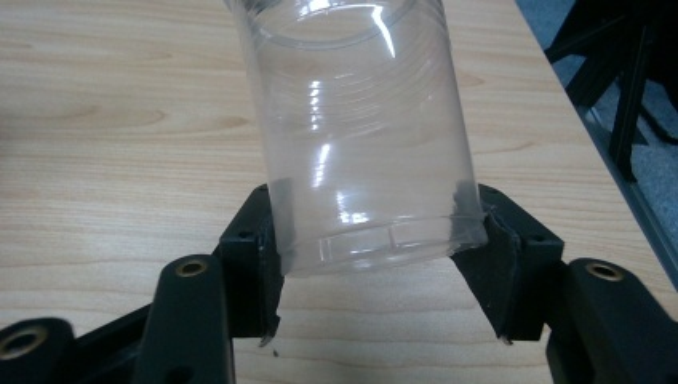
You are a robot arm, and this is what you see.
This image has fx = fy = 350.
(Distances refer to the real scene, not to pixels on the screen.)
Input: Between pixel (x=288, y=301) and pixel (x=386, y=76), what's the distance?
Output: They're about 4.2 in apart.
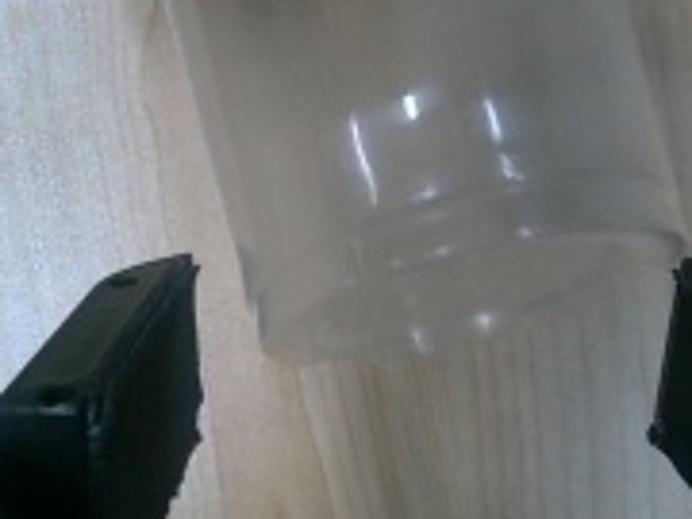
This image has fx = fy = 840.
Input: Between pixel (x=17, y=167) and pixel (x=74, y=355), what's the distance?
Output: They're about 4.4 in apart.
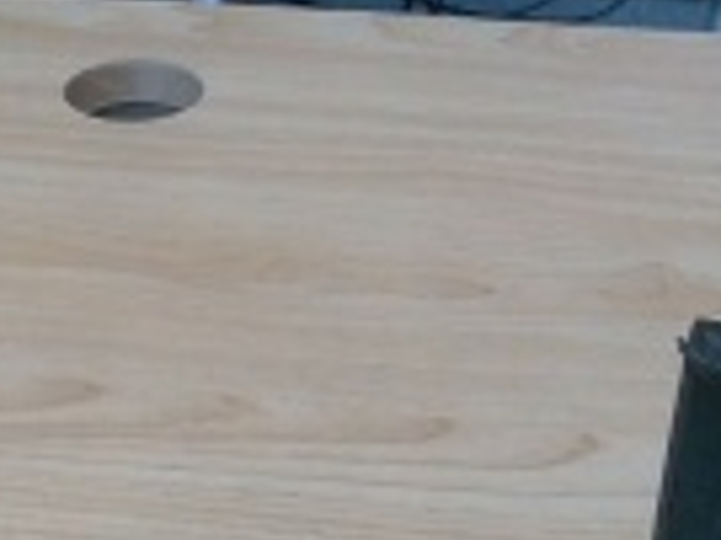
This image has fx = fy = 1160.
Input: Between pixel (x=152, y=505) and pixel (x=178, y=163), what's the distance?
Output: They're about 6.0 in apart.
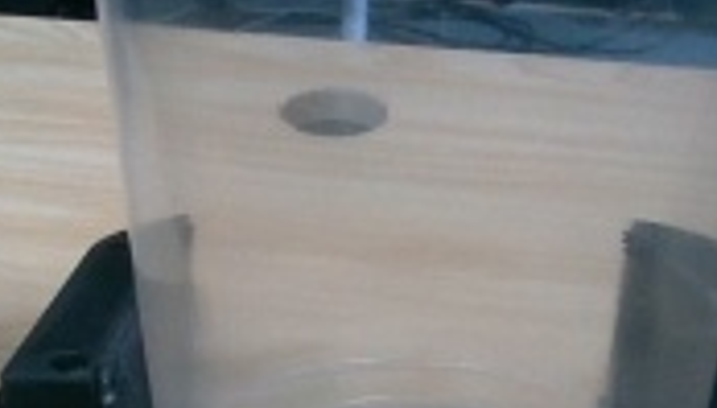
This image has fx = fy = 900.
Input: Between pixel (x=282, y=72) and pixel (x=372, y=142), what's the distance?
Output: They're about 0.3 in apart.
